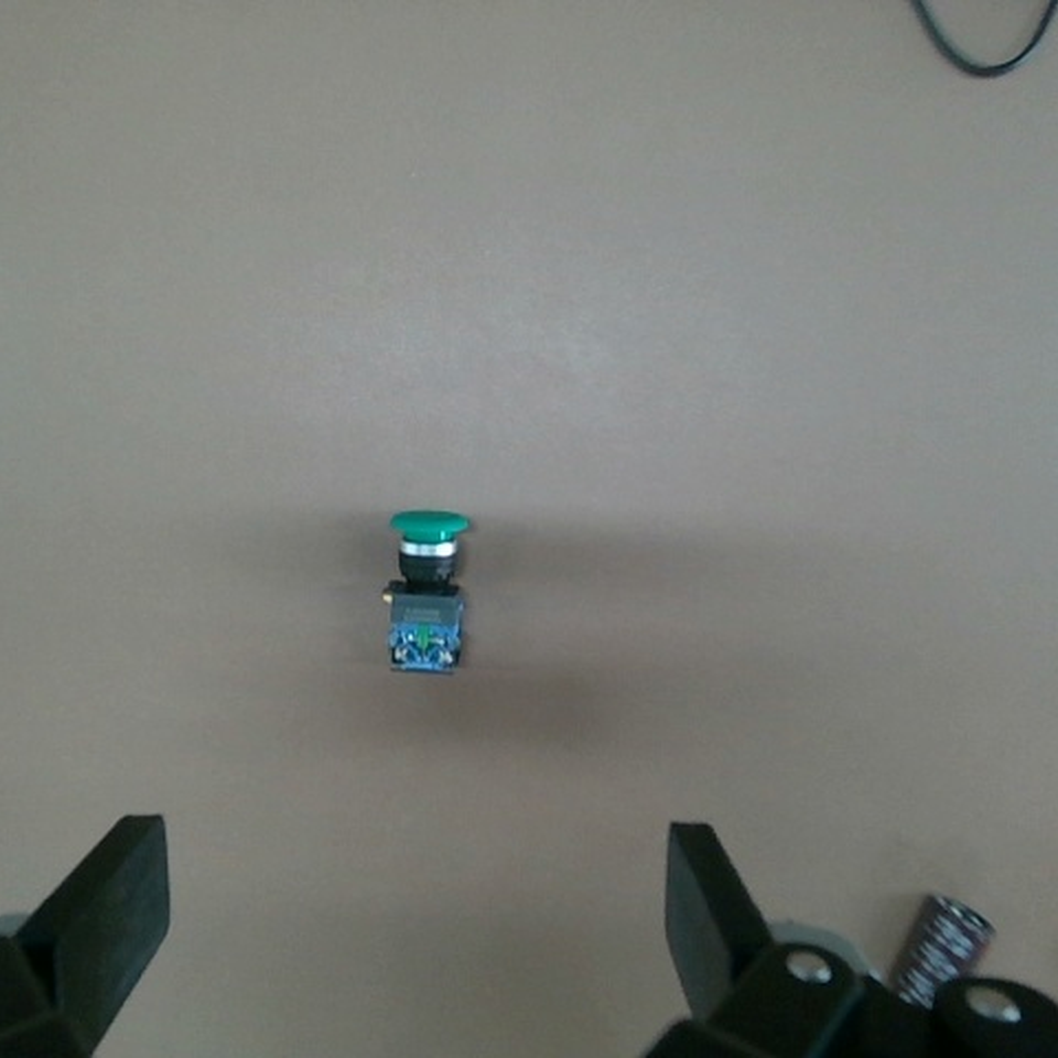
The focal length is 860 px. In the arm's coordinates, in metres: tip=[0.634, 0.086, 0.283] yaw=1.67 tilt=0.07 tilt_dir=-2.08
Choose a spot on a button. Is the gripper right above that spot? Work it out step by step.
Button: pixel (428, 591)
Where the gripper would land: (486, 603)
Gap right in the image ≈ -0.027 m
Gap up in the image ≈ 0.010 m
Image right, in the arm's axes = (cos(yaw), sin(yaw)) = (cos(1.67), sin(1.67)) = (-0.099, 0.995)
Image up, in the arm's axes = (-sin(yaw), cos(yaw)) = (-0.995, -0.099)
Move = gap right × image right + gap up × image up = -0.027 × (-0.099, 0.995) + 0.010 × (-0.995, -0.099) = (-0.007, -0.028) m
Goal = tip + move = (0.634, 0.086) + (-0.007, -0.028) = (0.627, 0.058) m
Distance to move = √((-0.007)² + (-0.028)²) = 0.029 m
Lined up (within 0.02 m)? 0.029 ≥ 0.02, so no
